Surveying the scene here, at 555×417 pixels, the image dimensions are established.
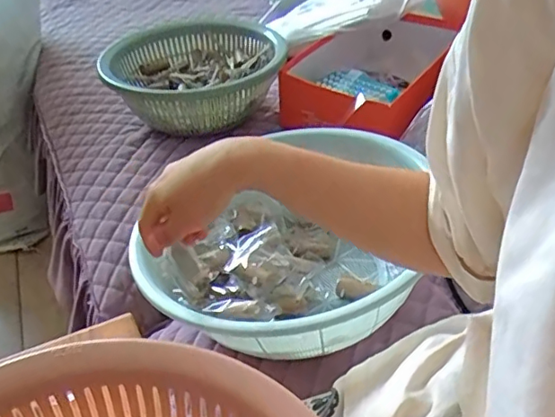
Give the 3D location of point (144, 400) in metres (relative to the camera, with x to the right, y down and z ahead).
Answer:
(-0.080, 0.115, 0.335)

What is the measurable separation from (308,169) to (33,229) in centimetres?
116.2

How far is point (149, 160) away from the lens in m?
0.82

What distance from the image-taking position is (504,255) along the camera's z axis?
29.4cm

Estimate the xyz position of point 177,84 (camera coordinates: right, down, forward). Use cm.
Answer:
(-15.6, -19.4, 86.9)

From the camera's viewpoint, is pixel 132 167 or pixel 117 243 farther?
pixel 132 167

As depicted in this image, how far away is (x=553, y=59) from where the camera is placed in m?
0.25

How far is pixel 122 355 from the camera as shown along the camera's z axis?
323 mm

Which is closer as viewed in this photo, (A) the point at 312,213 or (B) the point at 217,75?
(A) the point at 312,213

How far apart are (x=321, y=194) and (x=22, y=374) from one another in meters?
0.23

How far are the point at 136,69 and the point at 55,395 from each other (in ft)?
2.17

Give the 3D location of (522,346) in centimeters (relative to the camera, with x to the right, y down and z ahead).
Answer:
(11.3, 6.4, 25.7)

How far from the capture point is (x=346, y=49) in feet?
3.06

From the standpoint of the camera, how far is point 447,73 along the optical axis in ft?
1.13

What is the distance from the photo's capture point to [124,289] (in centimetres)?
68.7

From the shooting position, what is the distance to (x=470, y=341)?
0.42 m

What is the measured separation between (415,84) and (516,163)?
0.49 m

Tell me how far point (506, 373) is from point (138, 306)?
0.50 m

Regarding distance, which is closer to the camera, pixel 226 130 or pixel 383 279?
pixel 383 279

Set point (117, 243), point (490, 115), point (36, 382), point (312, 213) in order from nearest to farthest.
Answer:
point (490, 115), point (36, 382), point (312, 213), point (117, 243)

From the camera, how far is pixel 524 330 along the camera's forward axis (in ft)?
0.84

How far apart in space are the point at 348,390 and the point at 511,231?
8.65 inches

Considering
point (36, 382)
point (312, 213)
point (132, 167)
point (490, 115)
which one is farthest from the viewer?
point (132, 167)
